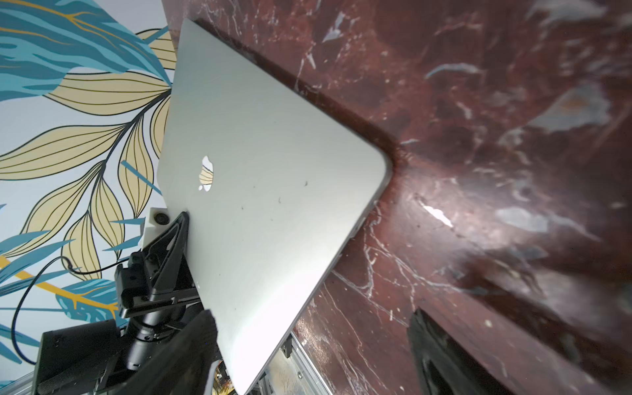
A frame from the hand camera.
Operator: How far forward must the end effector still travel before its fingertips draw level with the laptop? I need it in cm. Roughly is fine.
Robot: 7 cm.
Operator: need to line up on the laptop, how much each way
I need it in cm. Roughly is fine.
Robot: Left: 2 cm, up: 3 cm.
